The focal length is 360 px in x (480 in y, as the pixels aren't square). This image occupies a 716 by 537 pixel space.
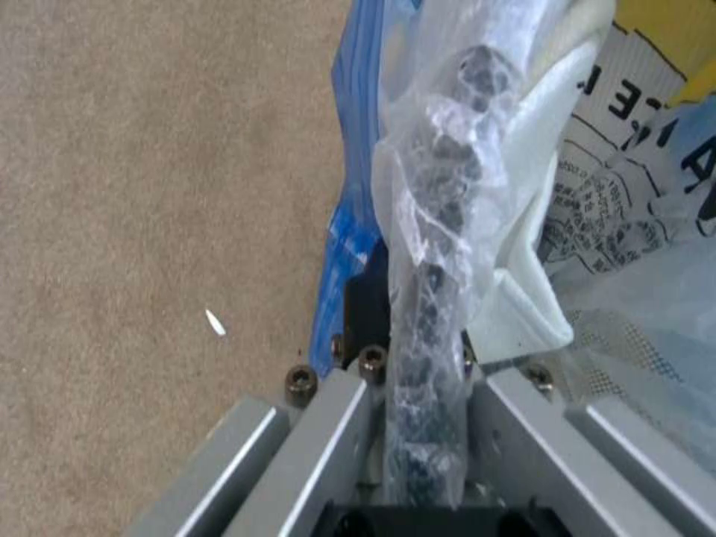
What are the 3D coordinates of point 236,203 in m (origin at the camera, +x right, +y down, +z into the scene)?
(-0.143, -0.059, 0.431)

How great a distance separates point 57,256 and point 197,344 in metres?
0.165

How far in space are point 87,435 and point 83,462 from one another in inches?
0.82

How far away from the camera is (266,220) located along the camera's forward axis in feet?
1.428

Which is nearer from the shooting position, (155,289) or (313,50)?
(155,289)

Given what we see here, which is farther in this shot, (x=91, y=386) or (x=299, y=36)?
(x=299, y=36)

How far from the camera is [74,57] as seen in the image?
16.06 inches

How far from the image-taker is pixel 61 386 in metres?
0.383

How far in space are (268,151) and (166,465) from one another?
0.290 m

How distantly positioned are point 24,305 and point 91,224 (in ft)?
0.296

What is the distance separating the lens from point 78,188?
40.1 cm

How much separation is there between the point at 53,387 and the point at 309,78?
1.262ft

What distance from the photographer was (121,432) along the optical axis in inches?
15.34

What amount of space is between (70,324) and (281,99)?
301 millimetres

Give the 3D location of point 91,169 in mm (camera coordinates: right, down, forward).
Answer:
(-299, -85, 405)

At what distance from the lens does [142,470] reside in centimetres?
39.1

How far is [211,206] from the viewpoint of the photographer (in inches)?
16.75

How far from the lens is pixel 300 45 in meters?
0.451

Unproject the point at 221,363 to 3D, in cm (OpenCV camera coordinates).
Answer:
(-15.7, 8.0, 41.6)

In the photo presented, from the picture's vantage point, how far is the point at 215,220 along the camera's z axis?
0.425 m
